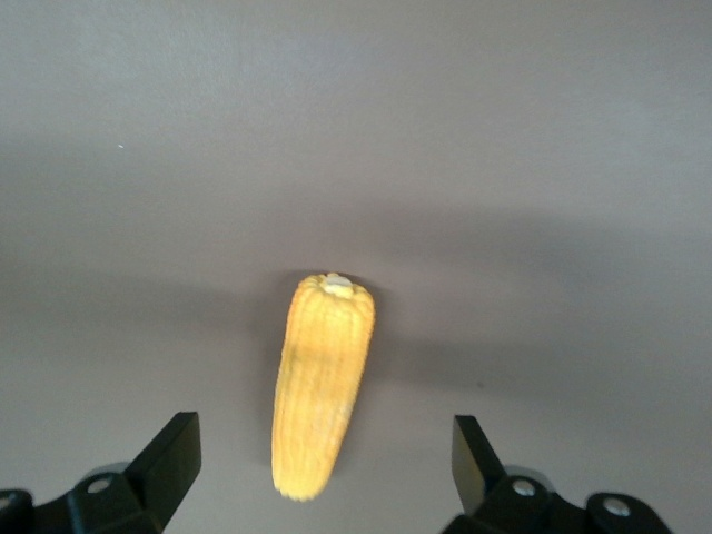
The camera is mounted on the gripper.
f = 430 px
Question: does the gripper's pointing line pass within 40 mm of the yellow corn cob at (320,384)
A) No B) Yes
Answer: B)

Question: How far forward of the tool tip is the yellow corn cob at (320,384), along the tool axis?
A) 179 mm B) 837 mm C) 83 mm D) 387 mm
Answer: C)

